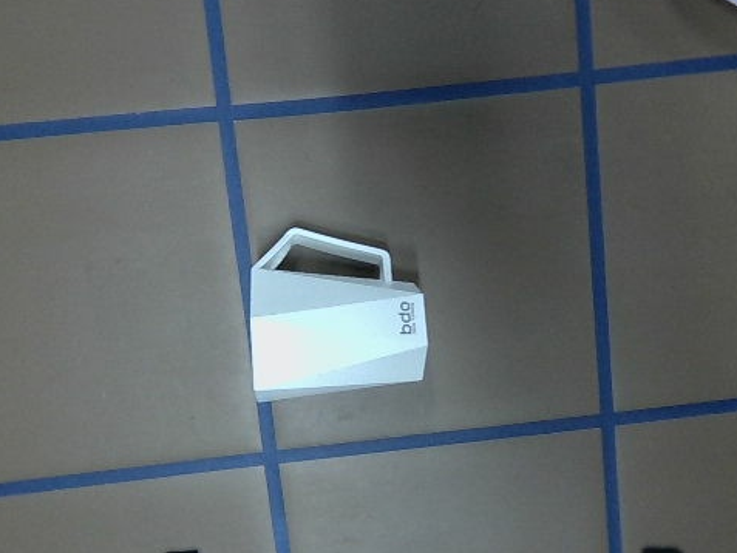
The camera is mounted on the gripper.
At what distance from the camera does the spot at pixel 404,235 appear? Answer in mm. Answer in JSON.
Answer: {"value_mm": 486}
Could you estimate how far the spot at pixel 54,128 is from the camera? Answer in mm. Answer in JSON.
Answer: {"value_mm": 466}
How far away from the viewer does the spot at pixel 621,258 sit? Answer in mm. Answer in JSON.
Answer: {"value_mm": 496}
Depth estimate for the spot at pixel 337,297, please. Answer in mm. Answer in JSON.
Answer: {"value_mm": 431}
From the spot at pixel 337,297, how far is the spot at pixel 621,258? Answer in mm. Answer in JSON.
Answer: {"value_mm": 206}
